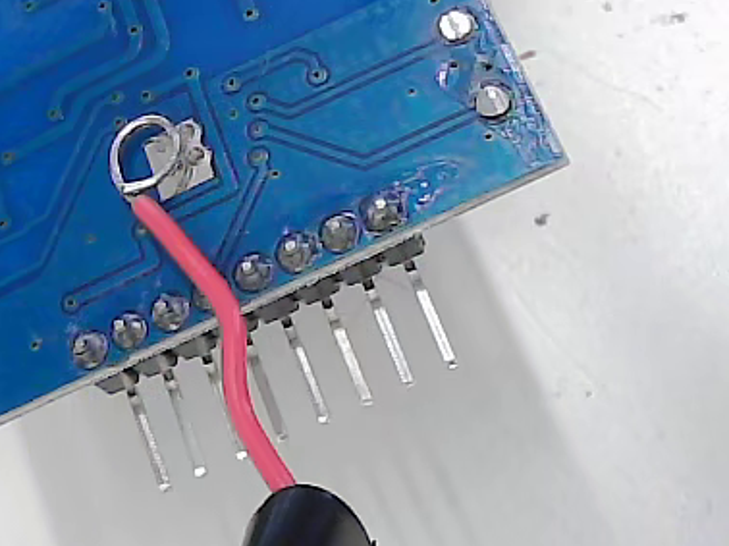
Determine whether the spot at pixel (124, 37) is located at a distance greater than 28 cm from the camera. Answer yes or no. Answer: No
